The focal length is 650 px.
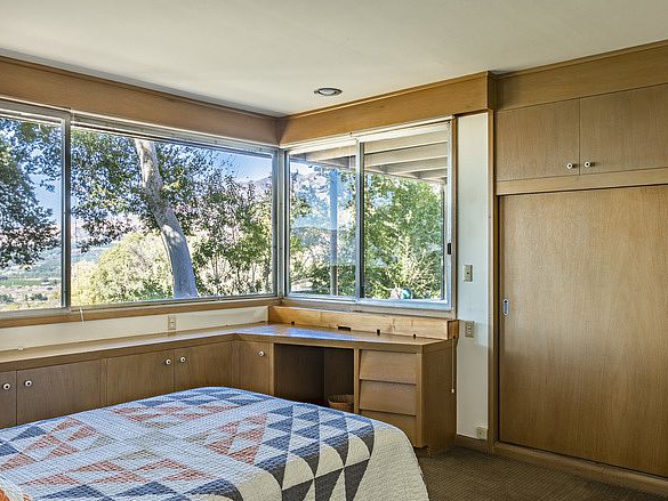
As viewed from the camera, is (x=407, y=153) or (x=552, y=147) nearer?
(x=552, y=147)

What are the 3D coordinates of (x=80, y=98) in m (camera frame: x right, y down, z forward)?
(-1.62, -0.97, 4.43)

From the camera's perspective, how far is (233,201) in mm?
5500

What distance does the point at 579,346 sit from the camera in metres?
3.84

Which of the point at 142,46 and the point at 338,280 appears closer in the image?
the point at 142,46

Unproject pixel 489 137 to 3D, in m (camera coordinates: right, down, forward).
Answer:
(1.03, -0.74, 4.26)

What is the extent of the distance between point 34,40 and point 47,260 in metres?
1.38

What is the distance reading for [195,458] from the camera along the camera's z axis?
2.36 meters

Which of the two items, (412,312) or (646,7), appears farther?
(412,312)

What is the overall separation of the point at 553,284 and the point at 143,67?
2.89 meters

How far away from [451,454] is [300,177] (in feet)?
8.72

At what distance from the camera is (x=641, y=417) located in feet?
11.7

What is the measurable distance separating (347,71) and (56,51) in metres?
1.68

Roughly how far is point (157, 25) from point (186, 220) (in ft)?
6.51

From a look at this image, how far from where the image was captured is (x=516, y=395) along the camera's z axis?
4164mm

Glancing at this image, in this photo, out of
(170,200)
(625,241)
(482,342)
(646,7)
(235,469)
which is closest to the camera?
(235,469)

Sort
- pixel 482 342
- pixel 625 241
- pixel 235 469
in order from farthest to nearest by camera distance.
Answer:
1. pixel 482 342
2. pixel 625 241
3. pixel 235 469

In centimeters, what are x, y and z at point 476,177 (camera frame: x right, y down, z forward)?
(97, -49, 437)

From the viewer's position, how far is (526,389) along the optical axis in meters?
4.11

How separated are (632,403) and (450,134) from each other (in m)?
2.12

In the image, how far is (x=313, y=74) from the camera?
14.0 ft

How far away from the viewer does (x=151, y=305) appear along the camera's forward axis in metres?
4.92

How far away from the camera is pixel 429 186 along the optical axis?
4713 mm
